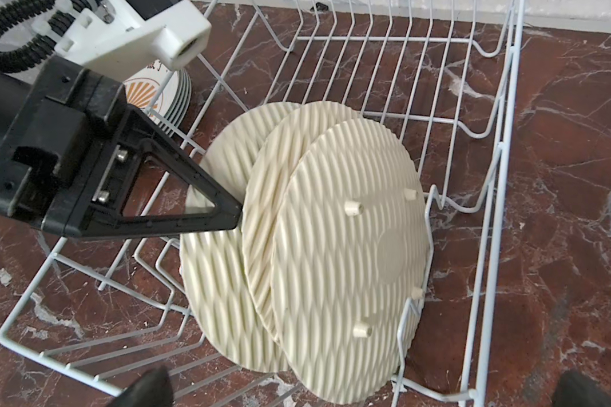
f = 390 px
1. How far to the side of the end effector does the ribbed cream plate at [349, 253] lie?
left by 0.7 cm
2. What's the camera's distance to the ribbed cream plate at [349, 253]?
~23.6 cm
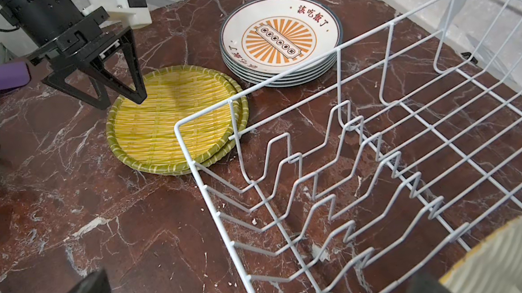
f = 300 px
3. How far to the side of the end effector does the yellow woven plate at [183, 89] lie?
left by 11.4 cm
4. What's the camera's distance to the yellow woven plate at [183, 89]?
~45.8 cm
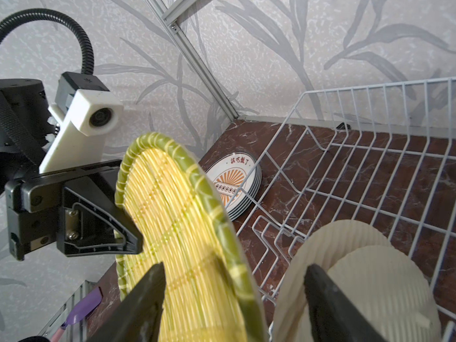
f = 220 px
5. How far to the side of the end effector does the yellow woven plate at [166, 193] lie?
left by 4.1 cm
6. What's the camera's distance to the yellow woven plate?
~13.3 cm
